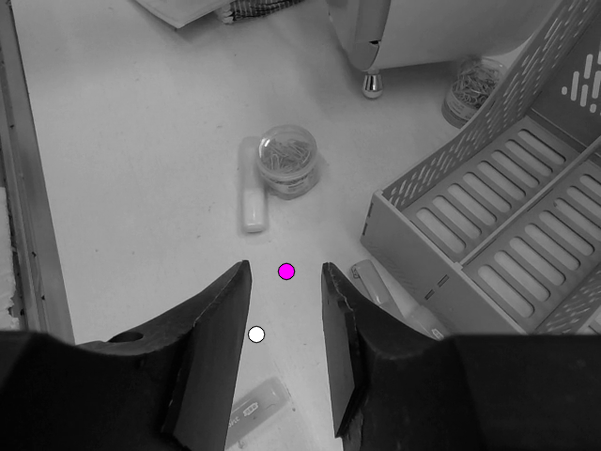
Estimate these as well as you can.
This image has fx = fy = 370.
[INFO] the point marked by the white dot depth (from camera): 33 cm
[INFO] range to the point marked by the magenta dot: 35 cm
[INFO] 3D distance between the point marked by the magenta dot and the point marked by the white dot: 6 cm
